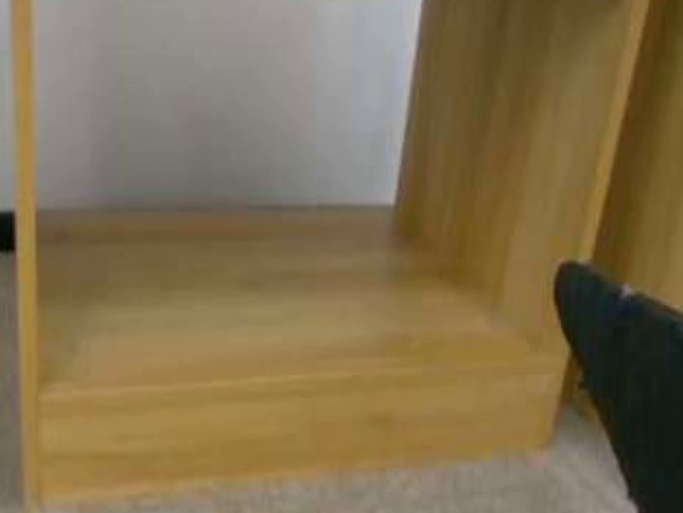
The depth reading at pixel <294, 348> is seventy-three centimetres.
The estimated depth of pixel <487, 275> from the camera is eighty-nine centimetres.
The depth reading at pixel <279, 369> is sixty-nine centimetres.
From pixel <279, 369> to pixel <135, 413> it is fourteen centimetres.
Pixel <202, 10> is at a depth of one hundred ten centimetres.
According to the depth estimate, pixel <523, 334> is eighty-four centimetres from the camera.
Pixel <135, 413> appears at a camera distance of sixty-two centimetres.
